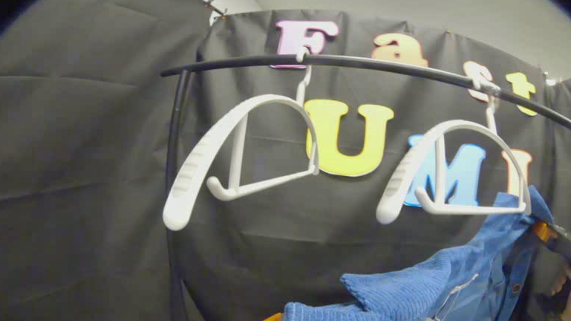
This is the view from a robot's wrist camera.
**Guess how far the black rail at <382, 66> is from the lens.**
0.267 m

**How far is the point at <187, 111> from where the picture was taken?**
0.974 m

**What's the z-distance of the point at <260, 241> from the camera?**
0.804 m

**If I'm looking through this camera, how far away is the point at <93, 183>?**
0.580 m

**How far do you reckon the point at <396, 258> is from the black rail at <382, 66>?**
0.765 m

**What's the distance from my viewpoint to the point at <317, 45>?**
1.007 m

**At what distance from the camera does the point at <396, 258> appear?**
0.729 m

